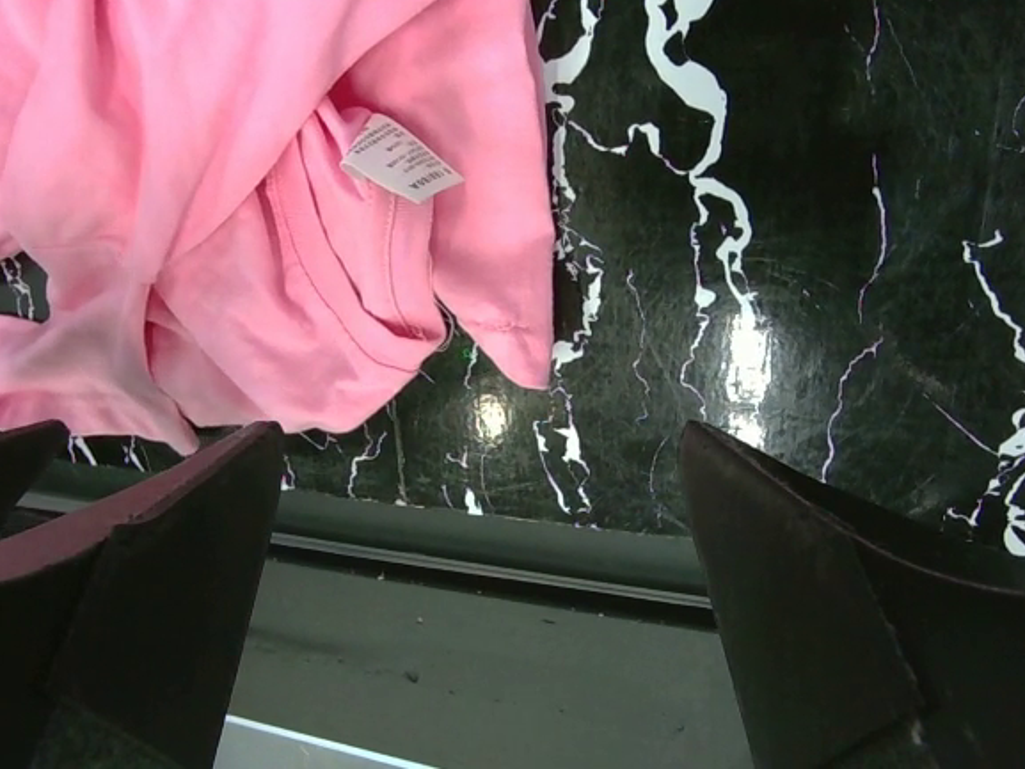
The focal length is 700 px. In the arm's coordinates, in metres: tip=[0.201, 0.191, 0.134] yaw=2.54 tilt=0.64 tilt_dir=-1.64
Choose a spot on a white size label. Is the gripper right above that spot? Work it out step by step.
White size label: at (386, 155)
Spot straight below the gripper: (598, 302)
Error right in the picture ≈ -0.063 m
Error up in the picture ≈ 0.054 m
Picture right, in the arm's axes = (cos(yaw), sin(yaw)) = (cos(2.54), sin(2.54)) = (-0.824, 0.566)
Picture up, in the arm's axes = (-sin(yaw), cos(yaw)) = (-0.566, -0.824)
Move = error right · picture right + error up · picture up = -0.063 · (-0.824, 0.566) + 0.054 · (-0.566, -0.824) = (0.021, -0.080) m
Target = tip + move = (0.201, 0.191) + (0.021, -0.080) = (0.222, 0.111) m
Length of the move = √(0.021² + (-0.080)²) = 0.083 m
Lined up (within 0.02 m)? 0.083 ≥ 0.02, so no
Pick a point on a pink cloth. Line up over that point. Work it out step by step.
Pink cloth: at (146, 89)
Spot straight below the gripper: (598, 302)
Error right in the picture ≈ -0.154 m
Error up in the picture ≈ 0.075 m
Picture right, in the arm's axes = (cos(yaw), sin(yaw)) = (cos(2.54), sin(2.54)) = (-0.824, 0.566)
Picture up, in the arm's axes = (-sin(yaw), cos(yaw)) = (-0.566, -0.824)
Move = error right · picture right + error up · picture up = -0.154 · (-0.824, 0.566) + 0.075 · (-0.566, -0.824) = (0.084, -0.149) m
Target = tip + move = (0.201, 0.191) + (0.084, -0.149) = (0.285, 0.042) m
Length of the move = √(0.084² + (-0.149)²) = 0.171 m
Lined up before moving (within 0.02 m)? 0.171 ≥ 0.02, so no
